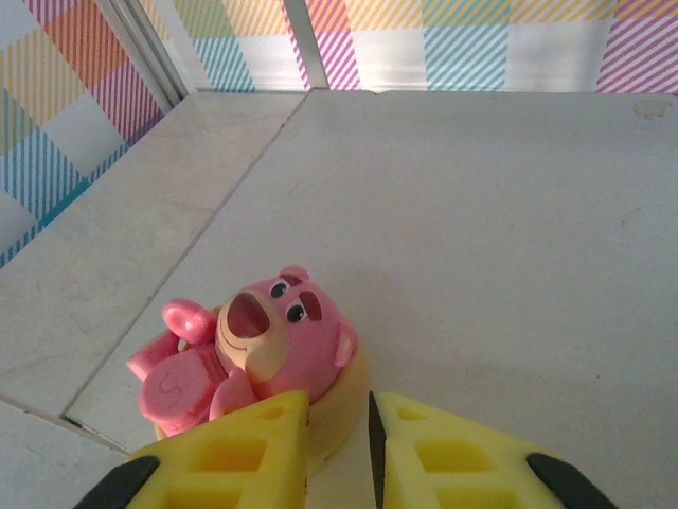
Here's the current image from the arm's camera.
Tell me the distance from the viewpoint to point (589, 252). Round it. About 13 cm
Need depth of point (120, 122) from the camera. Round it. About 63 cm
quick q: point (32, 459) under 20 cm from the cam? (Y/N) N
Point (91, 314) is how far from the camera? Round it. About 40 cm
